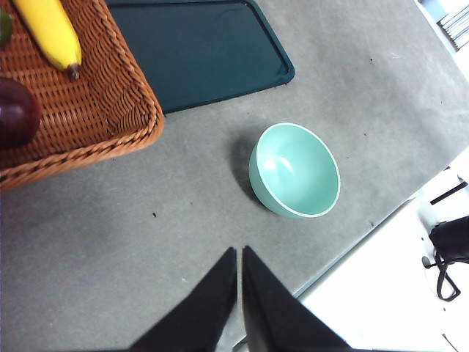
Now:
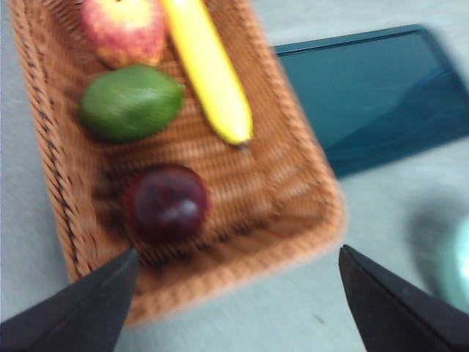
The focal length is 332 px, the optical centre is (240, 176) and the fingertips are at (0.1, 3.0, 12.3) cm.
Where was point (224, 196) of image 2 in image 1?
[60, 119]
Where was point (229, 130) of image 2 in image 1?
[57, 55]
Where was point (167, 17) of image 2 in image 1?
out of view
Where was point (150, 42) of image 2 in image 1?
out of view
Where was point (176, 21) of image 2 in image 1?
out of view
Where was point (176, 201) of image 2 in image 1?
[0, 104]
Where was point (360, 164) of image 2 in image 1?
[193, 101]
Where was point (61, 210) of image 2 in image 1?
out of view
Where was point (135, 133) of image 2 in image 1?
out of view
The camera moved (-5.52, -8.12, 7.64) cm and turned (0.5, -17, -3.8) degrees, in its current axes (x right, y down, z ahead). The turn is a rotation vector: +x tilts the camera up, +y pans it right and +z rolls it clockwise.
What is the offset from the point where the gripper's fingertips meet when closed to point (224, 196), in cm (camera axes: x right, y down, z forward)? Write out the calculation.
Match in image 1: (60, 119)
Lens distortion: small
With the camera's turn undone = (60, 119) rotated by (-0.5, 17, 3.8) degrees = (176, 120)
Shift in y = 120 − 196 = -76 px
Pixels from centre = 120 − 176 = -56 px
Depth = (focal length × move down − pixels from centre × move ahead) ÷ shift = (332 × (-8.12) − (-56) × 7.64) ÷ (-76) = (-2695.84 − (-427.84)) ÷ (-76) = -2268 ÷ (-76) = 29.8 cm
Right of the camera = (x − centre x) × depth ÷ focal length = (224 − 240) × 29.8 ÷ 332 = -1.4 cm
Down from the camera = (y − centre y) × depth ÷ focal length = (196 − 176) × 29.8 ÷ 332 = 1.8 cm
Offset = (right, down, depth) − fingertips = (-1.4, 1.8, 29.8) − (0.1, 3.0, 12.3) = (-1.5, -1.2, 17.5) cm
Would the fingertips close on that exact spot? no
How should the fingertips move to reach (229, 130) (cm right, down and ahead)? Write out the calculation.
Match in image 1: (57, 55)
Lens distortion: small
With the camera's turn undone = (57, 55) rotated by (-0.5, 17, 3.8) degrees = (178, 63)
Shift in y = 63 − 130 = -67 px
Pixels from centre = 63 − 176 = -113 px
Depth = (focal length × move down − pixels from centre × move ahead) ÷ shift = (332 × (-8.12) − (-113) × 7.64) ÷ (-67) = (-2695.84 − (-863.32)) ÷ (-67) = -1832.52 ÷ (-67) = 27.4 cm
Right of the camera = (x − centre x) × depth ÷ focal length = (229 − 240) × 27.4 ÷ 332 = -0.9 cm
Down from the camera = (y − centre y) × depth ÷ focal length = (130 − 176) × 27.4 ÷ 332 = -3.8 cm
Offset = (right, down, depth) − fingertips = (-0.9, -3.8, 27.4) − (0.1, 3.0, 12.3) = (-1.0, -6.8, 15.1) cm
Would the fingertips close on that exact spot? no
